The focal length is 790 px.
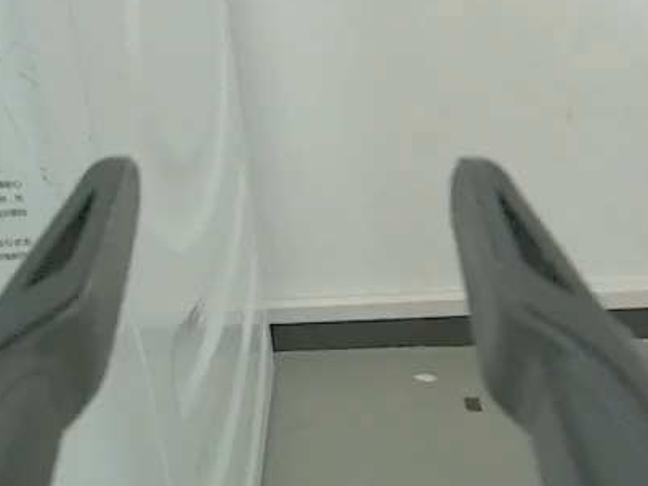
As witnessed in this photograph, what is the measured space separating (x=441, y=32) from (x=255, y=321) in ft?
1.170

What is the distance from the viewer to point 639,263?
2.995 feet

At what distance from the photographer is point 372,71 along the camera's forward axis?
0.818 meters

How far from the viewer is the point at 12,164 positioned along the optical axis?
311 mm

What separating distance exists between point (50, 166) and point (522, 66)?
60.9cm

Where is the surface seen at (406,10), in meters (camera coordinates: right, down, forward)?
(0.083, -0.236, 0.787)

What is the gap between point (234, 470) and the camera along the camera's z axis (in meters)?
0.677

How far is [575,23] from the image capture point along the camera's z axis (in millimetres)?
790

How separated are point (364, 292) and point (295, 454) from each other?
0.201 m

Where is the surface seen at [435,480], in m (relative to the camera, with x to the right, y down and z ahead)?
(0.106, 0.228, 0.811)

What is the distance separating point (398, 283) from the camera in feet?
3.075

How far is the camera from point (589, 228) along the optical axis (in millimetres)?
894

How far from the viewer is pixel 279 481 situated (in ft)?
2.688

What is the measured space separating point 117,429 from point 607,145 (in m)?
0.641

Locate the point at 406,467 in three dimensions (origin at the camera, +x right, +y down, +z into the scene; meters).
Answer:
(0.080, 0.221, 0.827)

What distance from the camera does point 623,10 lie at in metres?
0.783

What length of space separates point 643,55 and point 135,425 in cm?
64.4
